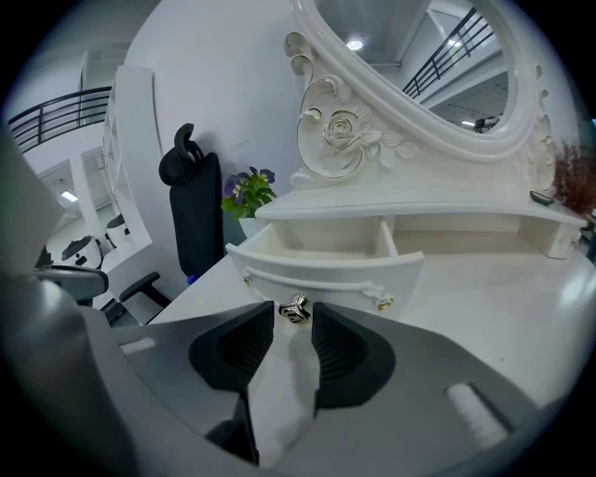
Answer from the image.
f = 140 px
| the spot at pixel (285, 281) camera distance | 0.11m. |
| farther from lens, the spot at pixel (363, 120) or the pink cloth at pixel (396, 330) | No pink cloth visible. |
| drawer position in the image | (327, 270) |
